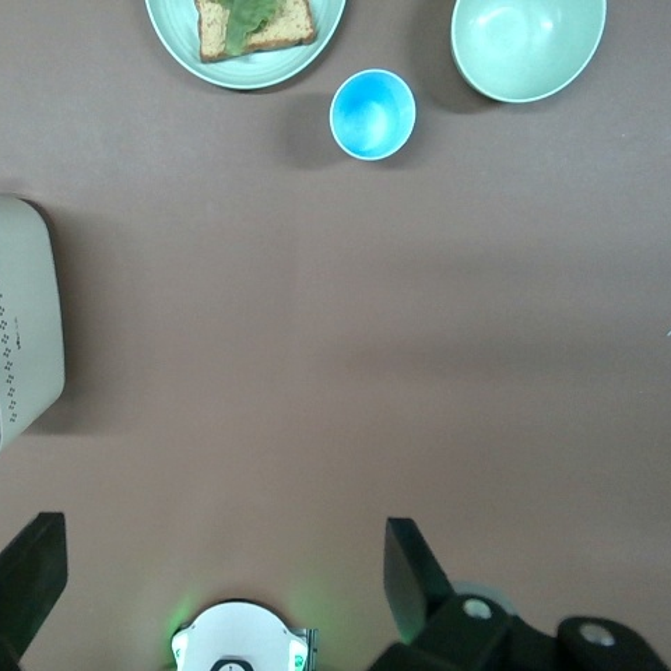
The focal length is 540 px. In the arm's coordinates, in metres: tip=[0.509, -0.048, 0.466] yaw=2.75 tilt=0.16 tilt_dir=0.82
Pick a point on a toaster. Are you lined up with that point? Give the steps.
Toaster: pixel (18, 322)
Where the gripper would land: (274, 298)
Error right in the image ≈ -0.245 m
Error up in the image ≈ -0.003 m
Image right, in the arm's axes = (cos(yaw), sin(yaw)) = (cos(2.75), sin(2.75)) = (-0.924, 0.382)
Image up, in the arm's axes = (-sin(yaw), cos(yaw)) = (-0.382, -0.924)
Move = error right · image right + error up · image up = -0.245 · (-0.924, 0.382) + (-0.003) · (-0.382, -0.924) = (0.228, -0.091) m
Goal = tip + move = (0.509, -0.048) + (0.228, -0.091) = (0.737, -0.139) m
Distance to move = √(0.228² + (-0.091)²) = 0.245 m
Lined up (within 0.02 m)? 0.245 ≥ 0.02, so no
